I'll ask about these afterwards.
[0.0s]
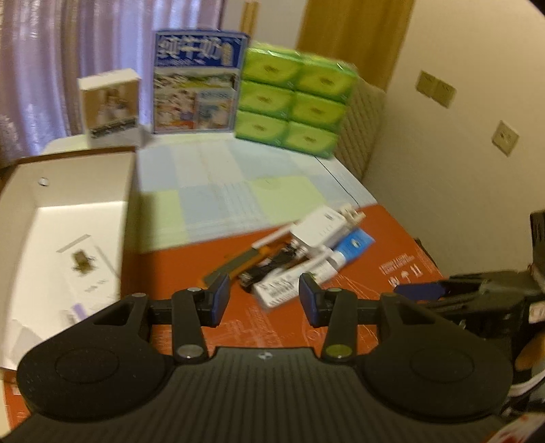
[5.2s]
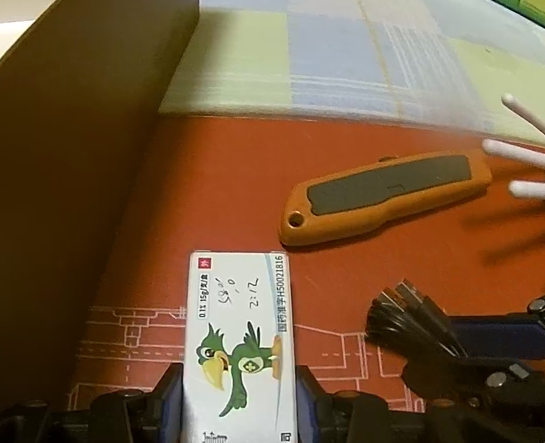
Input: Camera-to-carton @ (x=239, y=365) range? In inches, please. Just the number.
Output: 5.1
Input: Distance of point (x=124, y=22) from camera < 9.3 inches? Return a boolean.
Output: true
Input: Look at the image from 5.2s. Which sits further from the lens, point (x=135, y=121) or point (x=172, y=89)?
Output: point (x=172, y=89)
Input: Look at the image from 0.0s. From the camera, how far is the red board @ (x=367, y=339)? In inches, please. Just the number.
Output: 12.7
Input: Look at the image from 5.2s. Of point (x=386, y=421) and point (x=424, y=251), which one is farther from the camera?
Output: point (x=424, y=251)
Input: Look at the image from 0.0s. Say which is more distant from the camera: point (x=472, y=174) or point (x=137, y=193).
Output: point (x=472, y=174)
